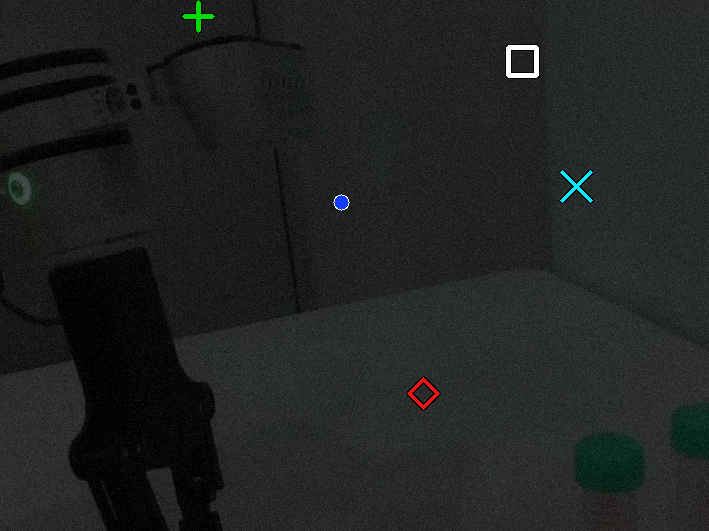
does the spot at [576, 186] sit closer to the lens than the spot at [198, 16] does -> Yes.
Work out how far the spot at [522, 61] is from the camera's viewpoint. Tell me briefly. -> Depth: 94.0 centimeters.
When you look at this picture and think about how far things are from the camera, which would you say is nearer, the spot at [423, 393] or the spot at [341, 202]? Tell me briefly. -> The spot at [423, 393] sits closer.
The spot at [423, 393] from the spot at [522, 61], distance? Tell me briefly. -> My estimate is 37.3 centimeters.
